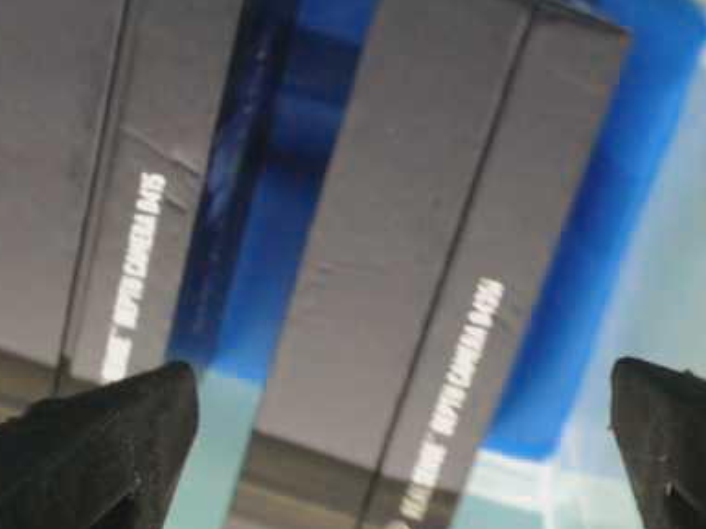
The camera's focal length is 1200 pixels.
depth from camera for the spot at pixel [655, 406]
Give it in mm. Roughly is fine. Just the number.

142

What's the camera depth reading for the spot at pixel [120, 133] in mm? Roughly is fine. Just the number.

268

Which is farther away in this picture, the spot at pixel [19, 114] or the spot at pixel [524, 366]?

spot at pixel [524, 366]

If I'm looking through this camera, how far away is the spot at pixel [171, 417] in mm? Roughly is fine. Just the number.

156

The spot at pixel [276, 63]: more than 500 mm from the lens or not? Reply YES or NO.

NO

